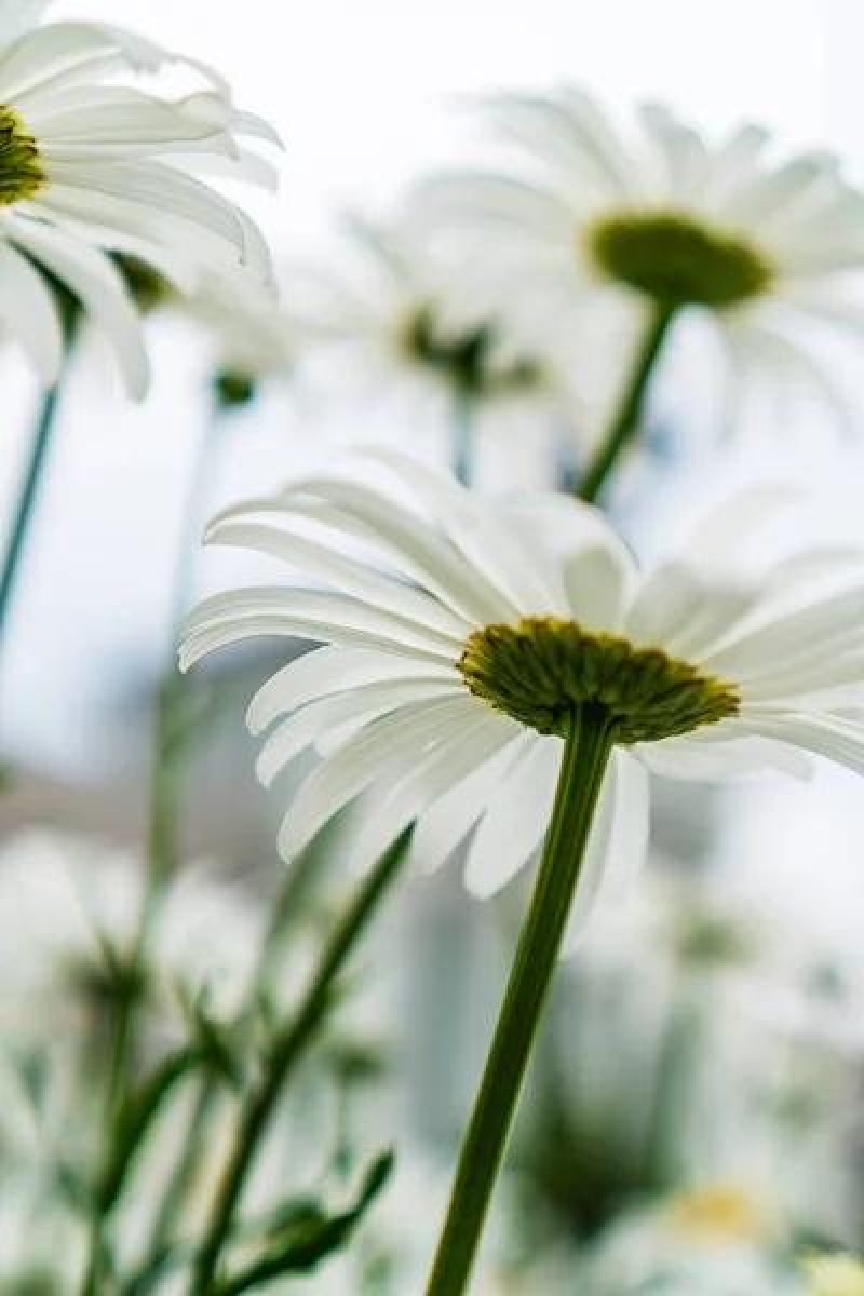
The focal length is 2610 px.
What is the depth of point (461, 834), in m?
0.24
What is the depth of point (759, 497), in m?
0.22
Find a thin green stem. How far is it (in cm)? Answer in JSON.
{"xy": [154, 843], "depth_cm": 33.9}
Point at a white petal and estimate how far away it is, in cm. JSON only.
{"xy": [392, 541], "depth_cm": 21.2}
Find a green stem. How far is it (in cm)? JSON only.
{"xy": [286, 1059], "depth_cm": 28.2}
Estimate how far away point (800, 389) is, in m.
0.36
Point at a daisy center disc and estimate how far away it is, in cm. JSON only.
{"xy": [590, 675], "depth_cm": 22.0}
